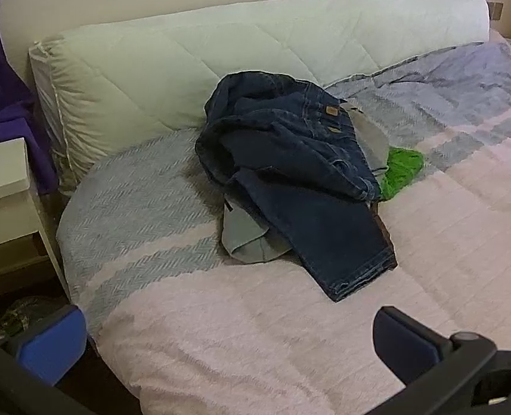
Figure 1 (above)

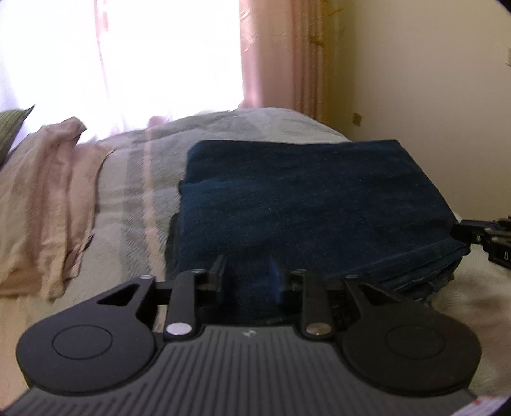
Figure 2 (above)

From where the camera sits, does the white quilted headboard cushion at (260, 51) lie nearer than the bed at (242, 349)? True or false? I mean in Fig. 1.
False.
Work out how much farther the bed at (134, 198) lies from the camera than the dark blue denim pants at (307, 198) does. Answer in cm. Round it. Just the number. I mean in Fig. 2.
27
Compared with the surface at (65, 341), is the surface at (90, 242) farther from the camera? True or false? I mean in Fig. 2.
True.
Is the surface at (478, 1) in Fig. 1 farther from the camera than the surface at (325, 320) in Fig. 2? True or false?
True.
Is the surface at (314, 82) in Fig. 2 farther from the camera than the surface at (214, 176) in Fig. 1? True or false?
True.
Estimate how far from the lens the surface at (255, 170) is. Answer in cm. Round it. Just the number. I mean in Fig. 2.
25
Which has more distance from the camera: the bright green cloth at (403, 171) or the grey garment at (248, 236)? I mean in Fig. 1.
bright green cloth
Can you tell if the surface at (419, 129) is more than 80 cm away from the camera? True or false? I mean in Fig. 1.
True.
